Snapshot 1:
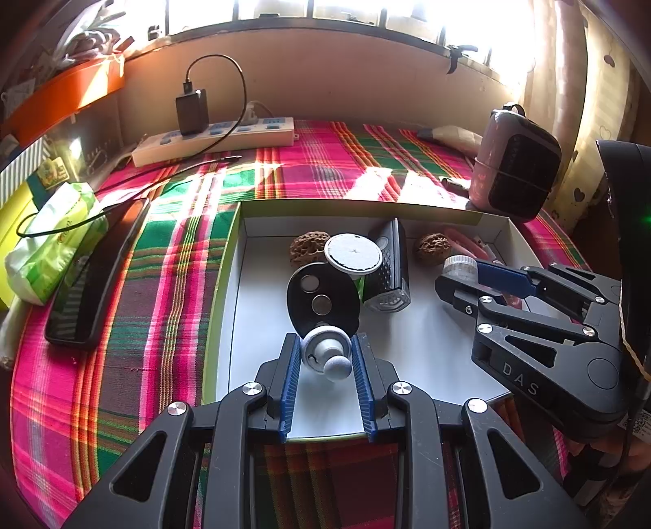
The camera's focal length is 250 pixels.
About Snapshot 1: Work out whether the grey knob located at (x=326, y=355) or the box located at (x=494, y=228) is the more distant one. The box.
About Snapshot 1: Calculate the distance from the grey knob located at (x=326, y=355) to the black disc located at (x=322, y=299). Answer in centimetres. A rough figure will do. 3 cm.
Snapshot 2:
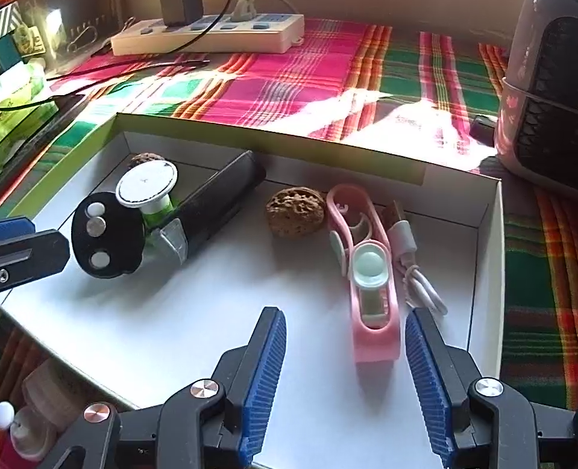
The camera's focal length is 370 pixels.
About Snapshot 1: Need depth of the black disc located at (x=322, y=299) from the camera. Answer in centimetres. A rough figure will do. 13 cm.
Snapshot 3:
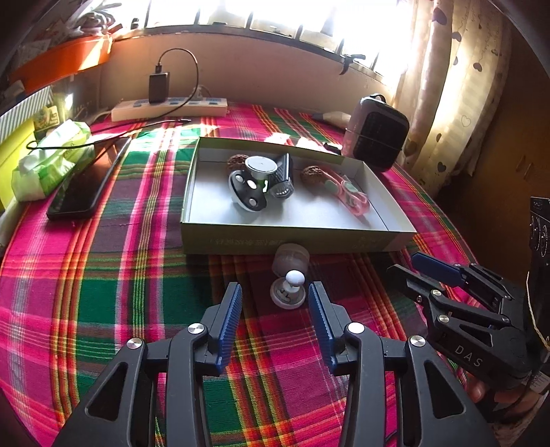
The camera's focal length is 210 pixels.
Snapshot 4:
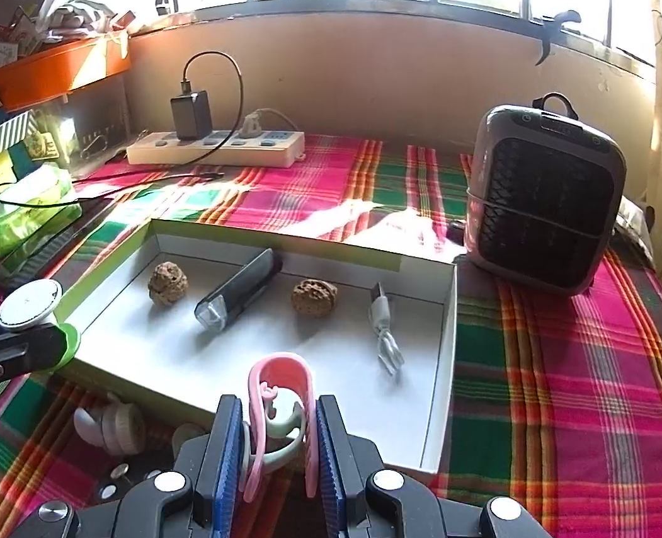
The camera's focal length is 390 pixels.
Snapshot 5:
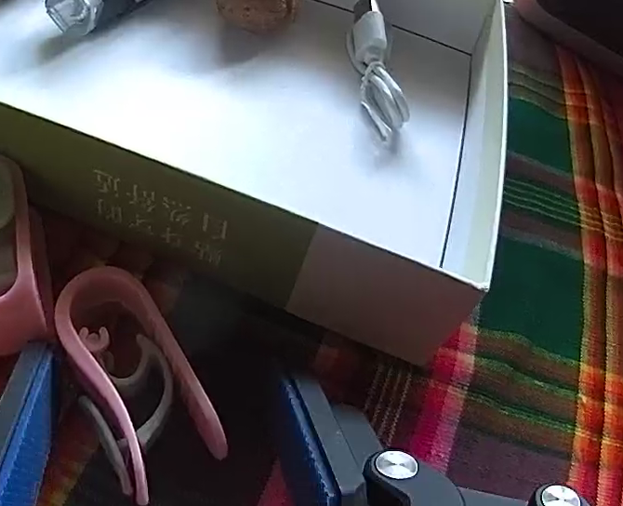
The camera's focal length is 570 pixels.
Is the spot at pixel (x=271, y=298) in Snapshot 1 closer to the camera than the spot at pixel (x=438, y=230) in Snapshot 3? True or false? True.
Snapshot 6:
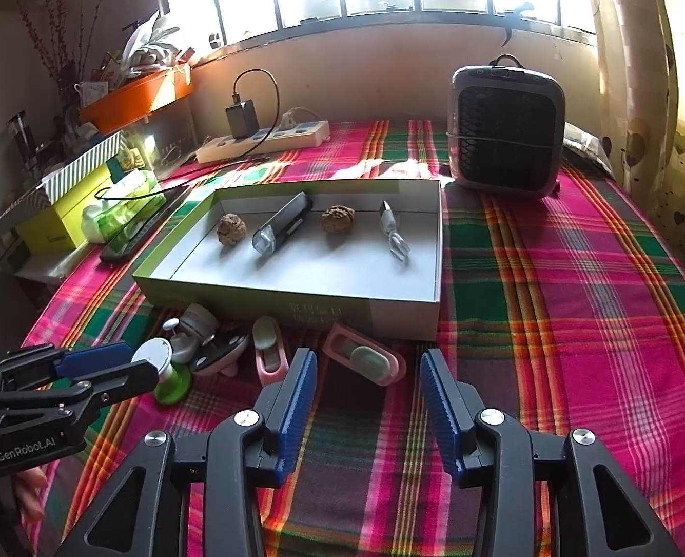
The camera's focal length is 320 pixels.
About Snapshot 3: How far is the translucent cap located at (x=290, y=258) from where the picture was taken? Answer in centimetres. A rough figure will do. 15 cm.
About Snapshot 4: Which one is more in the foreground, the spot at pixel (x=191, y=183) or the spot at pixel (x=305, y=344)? The spot at pixel (x=305, y=344).
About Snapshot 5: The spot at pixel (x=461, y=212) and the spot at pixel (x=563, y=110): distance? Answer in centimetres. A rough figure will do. 10 cm.
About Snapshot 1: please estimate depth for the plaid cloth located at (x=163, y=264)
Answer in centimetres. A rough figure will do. 17 cm.
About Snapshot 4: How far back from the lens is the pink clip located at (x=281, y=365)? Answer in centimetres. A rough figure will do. 12 cm.
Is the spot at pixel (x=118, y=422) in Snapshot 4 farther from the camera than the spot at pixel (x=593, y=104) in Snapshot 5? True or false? False.
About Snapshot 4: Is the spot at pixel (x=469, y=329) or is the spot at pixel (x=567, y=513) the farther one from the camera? The spot at pixel (x=469, y=329).
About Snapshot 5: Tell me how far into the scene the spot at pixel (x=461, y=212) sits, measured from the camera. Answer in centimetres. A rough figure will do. 16 cm.
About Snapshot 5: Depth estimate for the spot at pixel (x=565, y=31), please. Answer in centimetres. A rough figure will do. 24 cm.
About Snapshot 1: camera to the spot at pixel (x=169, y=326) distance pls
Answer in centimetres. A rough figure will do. 14 cm.
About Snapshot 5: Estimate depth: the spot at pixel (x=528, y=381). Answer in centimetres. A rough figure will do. 15 cm.
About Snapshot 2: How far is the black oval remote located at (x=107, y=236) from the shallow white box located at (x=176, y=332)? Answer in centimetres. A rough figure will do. 6 cm.
